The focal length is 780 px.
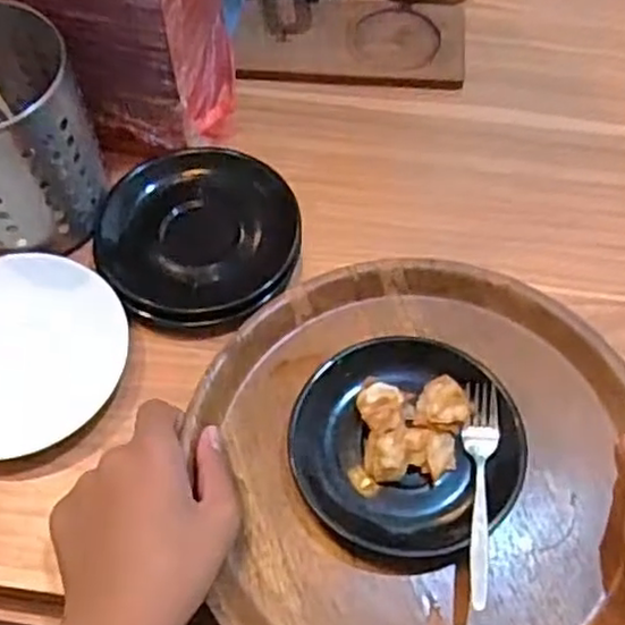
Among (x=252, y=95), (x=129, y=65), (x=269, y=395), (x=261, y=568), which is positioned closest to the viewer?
(x=261, y=568)

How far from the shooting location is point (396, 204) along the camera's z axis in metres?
0.627

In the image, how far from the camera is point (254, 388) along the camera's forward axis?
50.9 centimetres

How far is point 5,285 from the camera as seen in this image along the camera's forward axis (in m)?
0.539

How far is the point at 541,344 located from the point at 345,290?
0.137 m

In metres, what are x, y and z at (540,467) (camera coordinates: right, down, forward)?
(0.143, 0.097, 0.483)

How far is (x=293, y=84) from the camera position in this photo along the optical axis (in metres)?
0.647

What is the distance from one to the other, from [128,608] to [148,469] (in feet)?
0.233

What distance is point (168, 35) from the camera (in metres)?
0.528

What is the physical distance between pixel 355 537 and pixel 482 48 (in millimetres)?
429

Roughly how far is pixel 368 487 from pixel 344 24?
0.411m

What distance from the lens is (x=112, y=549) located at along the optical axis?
1.324 feet

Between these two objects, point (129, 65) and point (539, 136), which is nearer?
point (129, 65)

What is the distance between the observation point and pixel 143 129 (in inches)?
22.93

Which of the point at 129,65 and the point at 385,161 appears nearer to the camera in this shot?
the point at 129,65

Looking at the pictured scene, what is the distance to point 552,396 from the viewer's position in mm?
507

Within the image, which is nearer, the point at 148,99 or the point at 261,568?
the point at 261,568

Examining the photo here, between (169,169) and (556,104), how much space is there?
0.319 metres

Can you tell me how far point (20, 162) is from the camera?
1.599ft

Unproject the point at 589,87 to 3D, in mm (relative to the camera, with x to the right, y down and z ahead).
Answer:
(226, -183, 648)

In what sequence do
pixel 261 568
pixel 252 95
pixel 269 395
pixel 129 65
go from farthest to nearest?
pixel 252 95 > pixel 129 65 > pixel 269 395 > pixel 261 568

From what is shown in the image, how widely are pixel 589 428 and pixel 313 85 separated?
1.146 ft

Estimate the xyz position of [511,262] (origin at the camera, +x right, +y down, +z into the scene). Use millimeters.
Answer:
(151, -38, 596)
